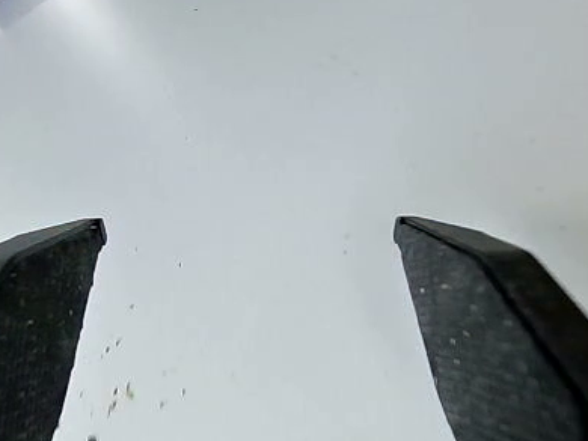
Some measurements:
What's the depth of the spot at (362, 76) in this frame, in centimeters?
Around 20.2 cm.
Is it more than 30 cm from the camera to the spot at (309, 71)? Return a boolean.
False
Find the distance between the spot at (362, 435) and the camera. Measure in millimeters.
Around 123 mm.
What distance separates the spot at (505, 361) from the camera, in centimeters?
Around 6.7 cm.
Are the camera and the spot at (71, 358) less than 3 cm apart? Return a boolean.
False
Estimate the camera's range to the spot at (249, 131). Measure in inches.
Around 8.1 in.
